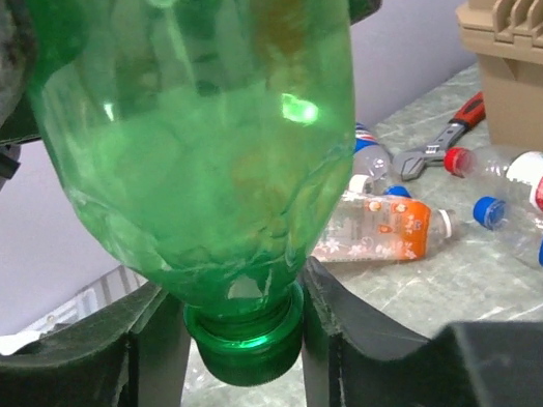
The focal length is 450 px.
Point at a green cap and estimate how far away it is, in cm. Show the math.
Location: (249, 358)
Opposite edges: (199, 350), (301, 329)
Size in pixels = √((301 - 199)² + (350 - 329)²) = 104 px
True size ≈ 2.7 cm
Depth = focal length × true size / size in pixels = 450 × 2.7 / 104 = 11.7 cm
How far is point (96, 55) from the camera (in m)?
0.060
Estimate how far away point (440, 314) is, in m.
0.417
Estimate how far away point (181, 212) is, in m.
0.073
